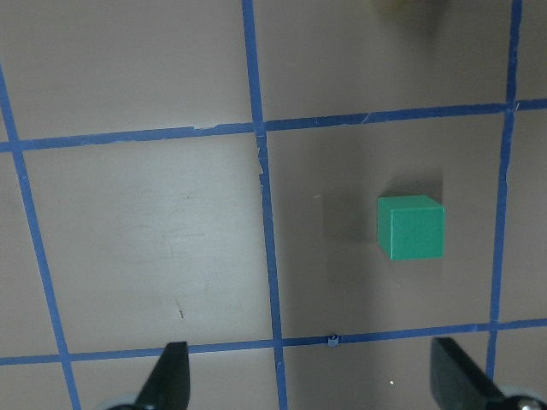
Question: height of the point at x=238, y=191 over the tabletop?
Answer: Its height is 0.0 cm.

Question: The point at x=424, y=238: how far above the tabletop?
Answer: Its height is 5.0 cm.

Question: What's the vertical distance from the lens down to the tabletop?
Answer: The camera is at 39.1 cm.

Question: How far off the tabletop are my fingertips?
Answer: The tips are 25.1 cm up.

